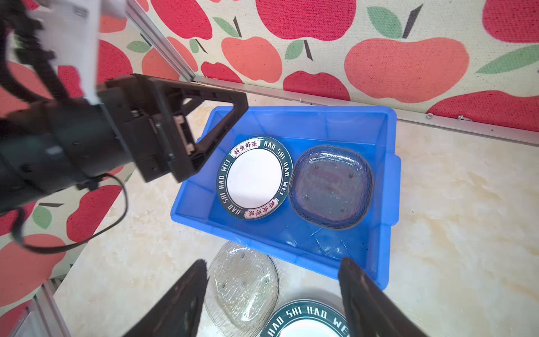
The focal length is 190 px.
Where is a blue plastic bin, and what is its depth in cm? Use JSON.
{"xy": [356, 128], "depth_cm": 34.3}
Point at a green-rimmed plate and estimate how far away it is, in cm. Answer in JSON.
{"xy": [304, 318], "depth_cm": 30.4}
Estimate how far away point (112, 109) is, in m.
0.118
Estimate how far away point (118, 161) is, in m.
0.149
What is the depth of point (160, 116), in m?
0.124
